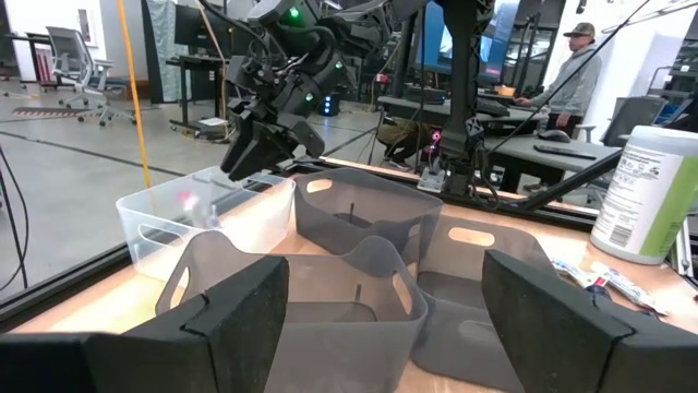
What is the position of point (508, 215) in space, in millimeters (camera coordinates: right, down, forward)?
(322, 32, 724)

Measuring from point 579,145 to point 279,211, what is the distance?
50.14 inches

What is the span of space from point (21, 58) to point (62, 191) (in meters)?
3.028

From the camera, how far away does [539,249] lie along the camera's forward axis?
0.397 meters

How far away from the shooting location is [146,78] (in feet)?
14.952

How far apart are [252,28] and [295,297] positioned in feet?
1.057

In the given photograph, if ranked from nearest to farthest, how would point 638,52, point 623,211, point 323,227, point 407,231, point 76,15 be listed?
point 407,231, point 323,227, point 623,211, point 638,52, point 76,15

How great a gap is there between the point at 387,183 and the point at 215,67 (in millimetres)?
4063

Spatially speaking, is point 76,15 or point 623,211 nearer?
point 623,211

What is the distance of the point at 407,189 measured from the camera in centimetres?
54.5

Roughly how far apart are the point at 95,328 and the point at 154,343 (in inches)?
14.24

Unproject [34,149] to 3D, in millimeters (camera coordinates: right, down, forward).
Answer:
(-3056, -491, 3360)

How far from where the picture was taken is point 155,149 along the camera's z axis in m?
3.680

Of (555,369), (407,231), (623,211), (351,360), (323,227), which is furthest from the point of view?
(623,211)

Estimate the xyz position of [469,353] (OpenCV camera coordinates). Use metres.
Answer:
(0.096, 0.125, 0.287)

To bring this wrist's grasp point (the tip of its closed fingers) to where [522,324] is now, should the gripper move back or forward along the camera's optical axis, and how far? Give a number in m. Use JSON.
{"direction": "back", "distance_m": 0.026}

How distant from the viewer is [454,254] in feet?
1.490

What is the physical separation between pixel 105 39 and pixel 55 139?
1615 mm

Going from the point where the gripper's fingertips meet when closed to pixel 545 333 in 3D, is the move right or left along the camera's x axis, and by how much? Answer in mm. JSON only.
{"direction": "right", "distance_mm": 31}

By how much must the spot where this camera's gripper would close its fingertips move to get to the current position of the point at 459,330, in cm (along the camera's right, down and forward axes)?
(7.5, 8.3, 16.8)

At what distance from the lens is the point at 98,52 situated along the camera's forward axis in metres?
4.502

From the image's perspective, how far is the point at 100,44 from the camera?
4472 mm

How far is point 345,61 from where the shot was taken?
46.3 centimetres

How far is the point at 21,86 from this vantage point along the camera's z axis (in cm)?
451.8

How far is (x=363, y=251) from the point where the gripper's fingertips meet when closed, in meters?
0.270

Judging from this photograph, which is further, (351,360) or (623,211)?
(623,211)

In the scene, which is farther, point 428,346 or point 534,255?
point 534,255
